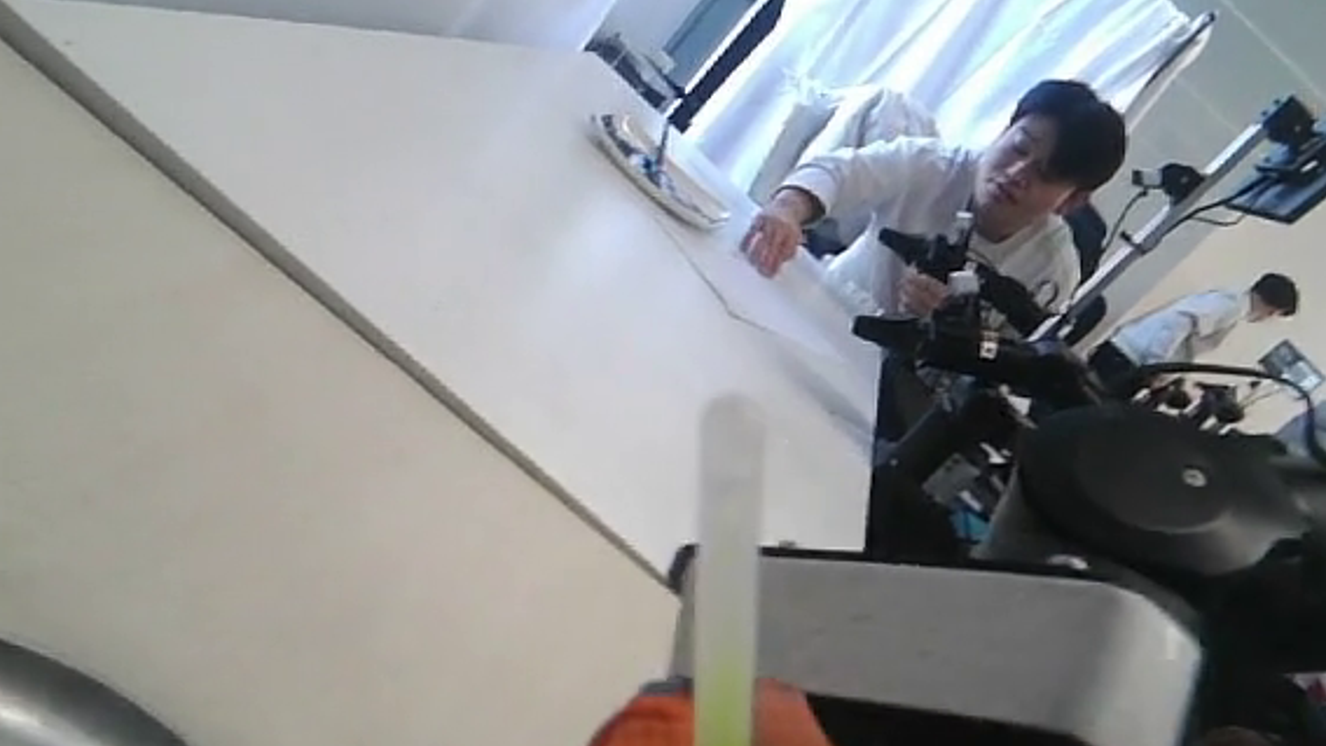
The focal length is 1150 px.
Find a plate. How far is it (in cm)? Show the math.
Pixel: (623, 136)
Endpoints: (602, 114), (713, 225)
Span in the image = √((713 - 602)² + (225 - 114)²) = 157 px
True span ≈ 23.9 cm
Depth = focal length × true span / span in the image = 1150 × 23.9 / 157 = 175.1 cm
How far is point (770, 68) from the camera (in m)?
3.497
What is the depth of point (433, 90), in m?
1.287
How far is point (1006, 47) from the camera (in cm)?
352.5
